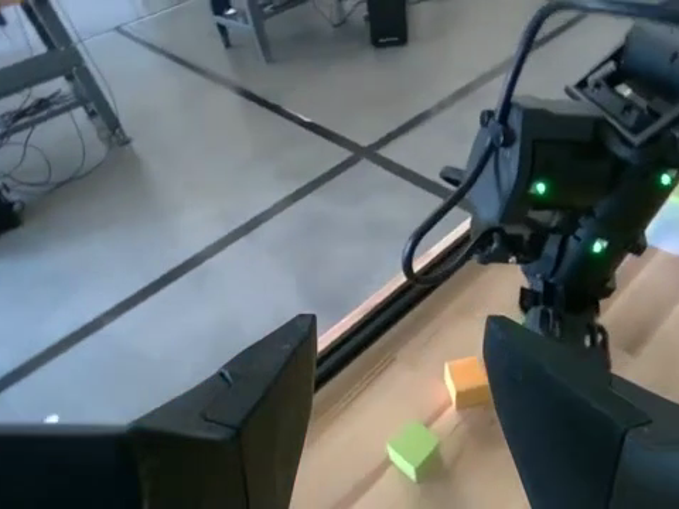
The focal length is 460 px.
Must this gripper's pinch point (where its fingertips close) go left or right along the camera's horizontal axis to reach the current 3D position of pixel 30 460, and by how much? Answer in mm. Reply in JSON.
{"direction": "left", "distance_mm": 40}

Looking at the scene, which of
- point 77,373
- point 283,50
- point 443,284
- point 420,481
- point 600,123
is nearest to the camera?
point 600,123

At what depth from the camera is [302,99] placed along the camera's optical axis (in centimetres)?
283.6

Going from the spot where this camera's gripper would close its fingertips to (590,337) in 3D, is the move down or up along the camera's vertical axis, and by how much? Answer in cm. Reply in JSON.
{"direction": "down", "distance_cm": 4.0}

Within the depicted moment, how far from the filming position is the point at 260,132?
2.63 m

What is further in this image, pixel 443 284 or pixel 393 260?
pixel 393 260

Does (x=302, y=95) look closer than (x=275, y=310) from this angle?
No

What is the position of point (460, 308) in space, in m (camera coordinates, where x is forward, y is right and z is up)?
(0.455, 0.122, -0.055)

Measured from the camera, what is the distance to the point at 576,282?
29.4 cm

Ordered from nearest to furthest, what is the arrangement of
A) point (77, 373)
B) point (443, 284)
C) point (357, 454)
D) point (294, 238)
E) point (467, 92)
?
1. point (357, 454)
2. point (443, 284)
3. point (77, 373)
4. point (294, 238)
5. point (467, 92)

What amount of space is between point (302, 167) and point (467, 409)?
2.01 m

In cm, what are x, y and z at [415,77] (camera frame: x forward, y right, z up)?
(277.7, 46.4, 108.3)

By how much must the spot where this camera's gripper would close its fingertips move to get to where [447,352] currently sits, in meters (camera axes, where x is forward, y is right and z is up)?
(0.313, 0.085, -0.072)

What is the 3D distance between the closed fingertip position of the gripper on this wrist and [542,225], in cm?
19.8

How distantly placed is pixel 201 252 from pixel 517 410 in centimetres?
196.1

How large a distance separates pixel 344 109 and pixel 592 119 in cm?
252.6

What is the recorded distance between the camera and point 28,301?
1.92 metres

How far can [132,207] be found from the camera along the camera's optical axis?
2.30m

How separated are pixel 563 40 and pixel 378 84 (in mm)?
1212

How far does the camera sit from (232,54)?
359.4 cm

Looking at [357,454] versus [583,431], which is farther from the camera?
[357,454]

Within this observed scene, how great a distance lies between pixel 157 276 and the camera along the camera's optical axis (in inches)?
74.67

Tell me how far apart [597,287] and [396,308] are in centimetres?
20.2

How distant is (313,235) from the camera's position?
6.251 ft

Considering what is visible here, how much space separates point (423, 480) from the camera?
1.140ft

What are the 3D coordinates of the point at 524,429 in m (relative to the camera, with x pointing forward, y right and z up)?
(0.084, 0.035, -0.033)

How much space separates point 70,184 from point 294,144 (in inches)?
48.92
